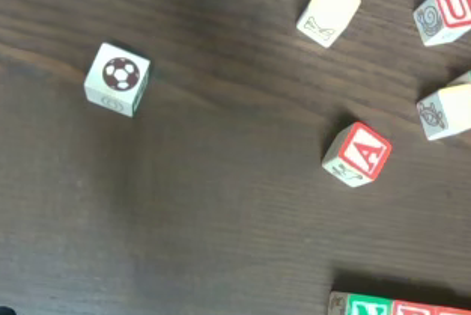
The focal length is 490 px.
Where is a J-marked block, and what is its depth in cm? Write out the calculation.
Location: (357, 155)
Endpoints: (341, 180), (373, 131)
Span in the image = √((373 - 341)² + (180 - 131)²) = 59 px
Physical span ≈ 3.9 cm
Distance from the camera = focal length · physical span / span in the image = 490 · 3.9 / 59 = 32.4 cm
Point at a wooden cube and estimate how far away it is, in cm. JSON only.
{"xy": [447, 14], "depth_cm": 35.7}
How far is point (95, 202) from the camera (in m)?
0.30
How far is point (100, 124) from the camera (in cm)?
31.2
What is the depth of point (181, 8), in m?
0.34
